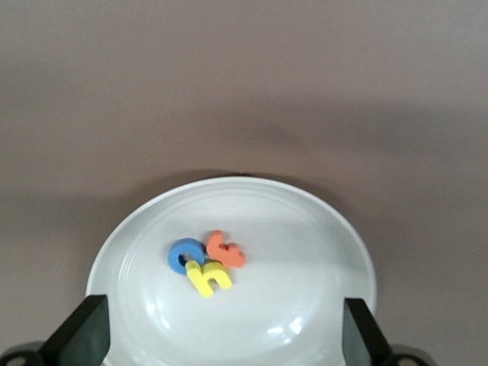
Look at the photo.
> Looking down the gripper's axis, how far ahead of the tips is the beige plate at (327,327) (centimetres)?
around 13.4 centimetres
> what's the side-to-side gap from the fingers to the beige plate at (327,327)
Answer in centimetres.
right 6.7 centimetres
